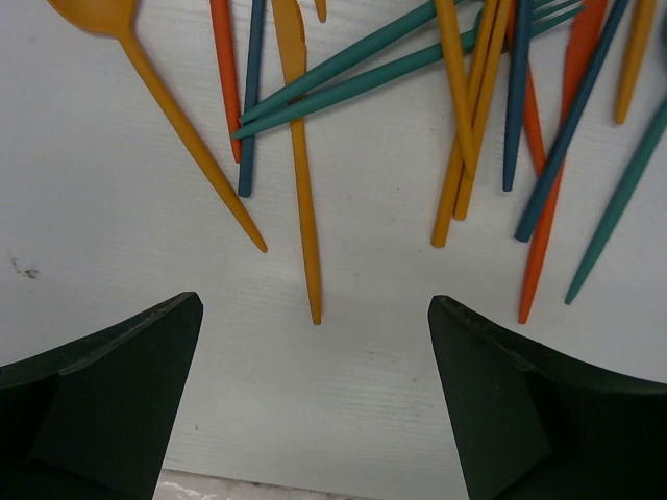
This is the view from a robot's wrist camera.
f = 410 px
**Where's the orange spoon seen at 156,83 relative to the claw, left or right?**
Hmm, left.

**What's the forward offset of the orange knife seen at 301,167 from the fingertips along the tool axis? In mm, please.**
Approximately 95 millimeters.

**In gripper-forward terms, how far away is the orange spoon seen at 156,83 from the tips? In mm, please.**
I'd say 113 millimeters.

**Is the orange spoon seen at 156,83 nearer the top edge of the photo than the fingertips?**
Yes.

